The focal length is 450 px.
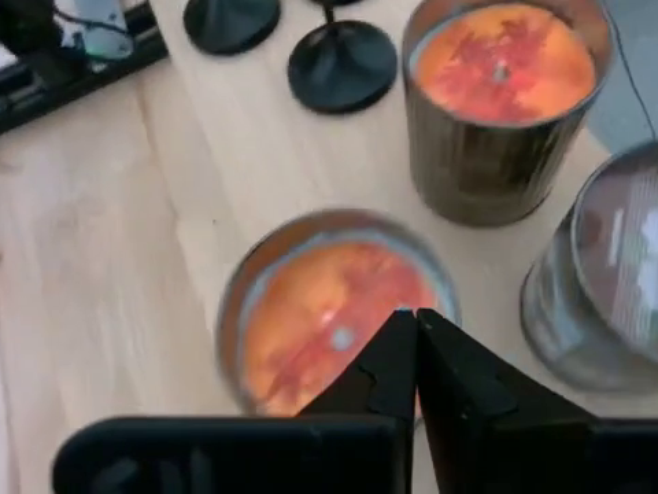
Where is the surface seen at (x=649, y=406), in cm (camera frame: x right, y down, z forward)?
(13.8, 6.9, 17.7)

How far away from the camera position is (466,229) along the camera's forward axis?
0.733ft

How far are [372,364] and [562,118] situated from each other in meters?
0.12

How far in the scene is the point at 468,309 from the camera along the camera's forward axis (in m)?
0.21

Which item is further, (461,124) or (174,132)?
(174,132)

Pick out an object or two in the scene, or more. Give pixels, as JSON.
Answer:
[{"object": "orange candle jar", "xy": [336, 305]}]

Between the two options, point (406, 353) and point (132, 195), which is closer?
point (406, 353)

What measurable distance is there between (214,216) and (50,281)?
0.17m

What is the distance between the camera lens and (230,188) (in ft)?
0.88

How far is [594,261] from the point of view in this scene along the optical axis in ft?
0.42

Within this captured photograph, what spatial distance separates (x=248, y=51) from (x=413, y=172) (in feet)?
0.50

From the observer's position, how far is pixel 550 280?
0.15 meters

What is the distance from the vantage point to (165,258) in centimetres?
43.4

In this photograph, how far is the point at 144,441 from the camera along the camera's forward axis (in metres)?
0.04

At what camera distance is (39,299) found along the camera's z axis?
449 millimetres

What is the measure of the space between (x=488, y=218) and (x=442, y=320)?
133 mm

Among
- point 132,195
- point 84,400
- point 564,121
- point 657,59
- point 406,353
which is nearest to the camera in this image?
point 406,353

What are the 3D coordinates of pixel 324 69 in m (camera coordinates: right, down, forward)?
(-0.002, -0.105, 0.264)
